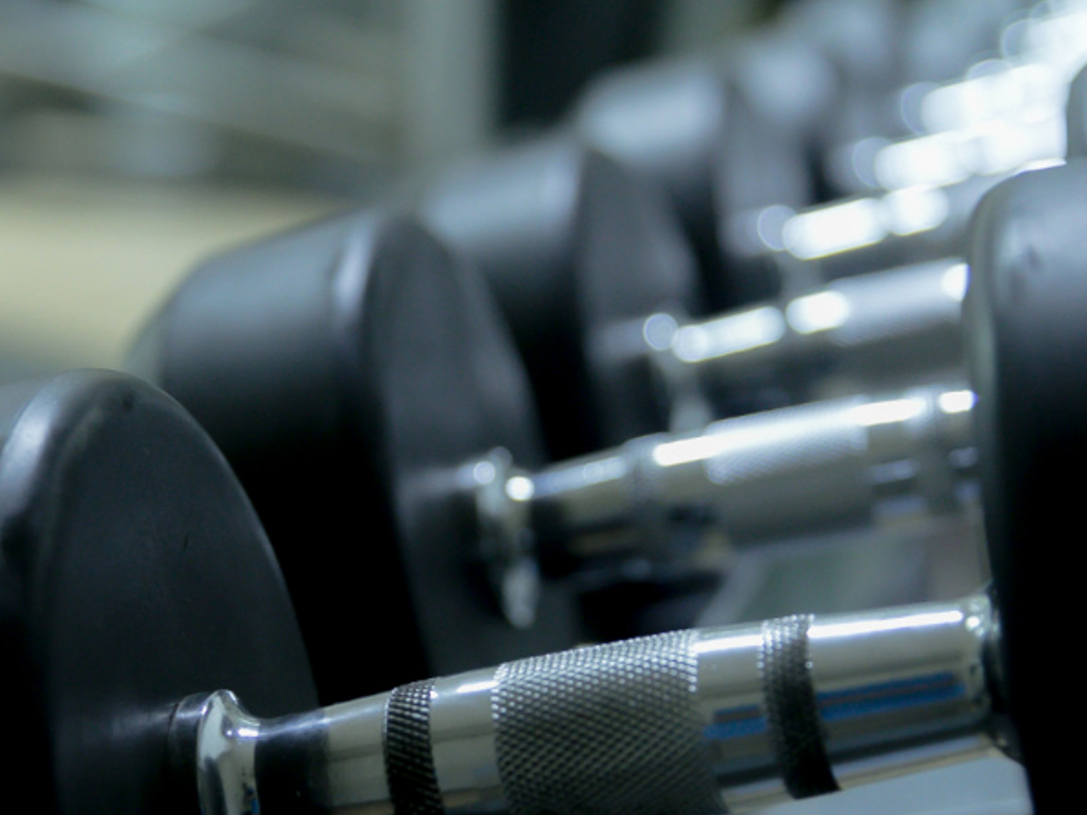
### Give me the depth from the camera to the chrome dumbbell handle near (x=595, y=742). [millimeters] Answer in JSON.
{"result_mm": 602}

